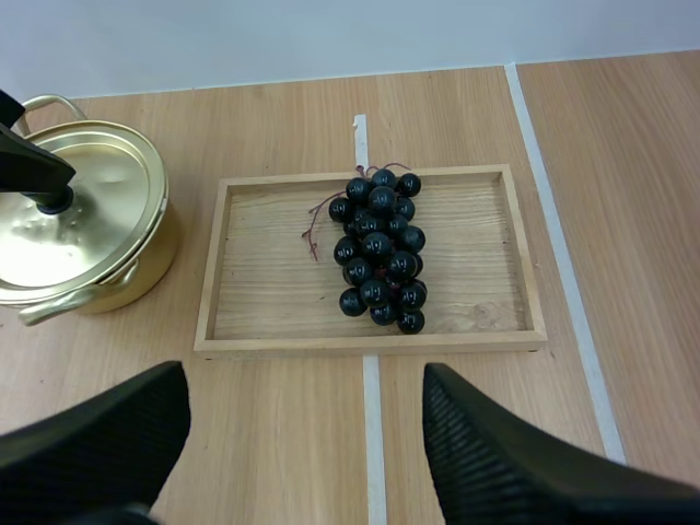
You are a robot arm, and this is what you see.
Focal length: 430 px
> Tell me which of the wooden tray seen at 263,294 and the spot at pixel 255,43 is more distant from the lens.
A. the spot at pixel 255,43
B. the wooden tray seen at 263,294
A. the spot at pixel 255,43
